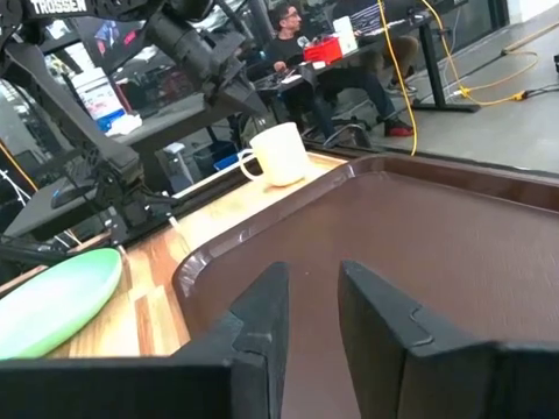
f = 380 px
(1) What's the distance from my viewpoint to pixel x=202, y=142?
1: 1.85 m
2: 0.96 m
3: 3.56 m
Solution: 3
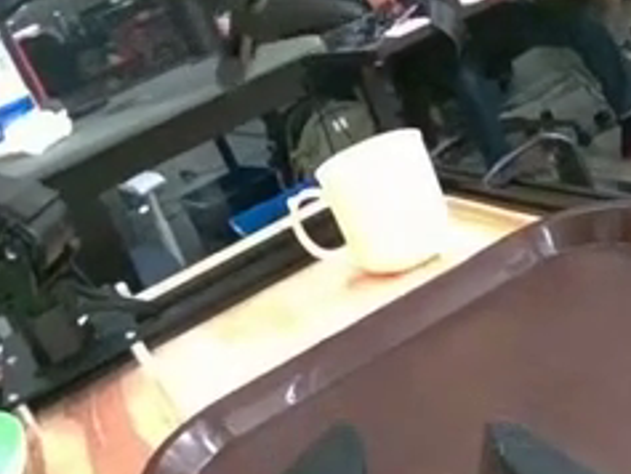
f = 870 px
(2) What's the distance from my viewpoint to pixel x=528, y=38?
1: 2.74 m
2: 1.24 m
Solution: 1
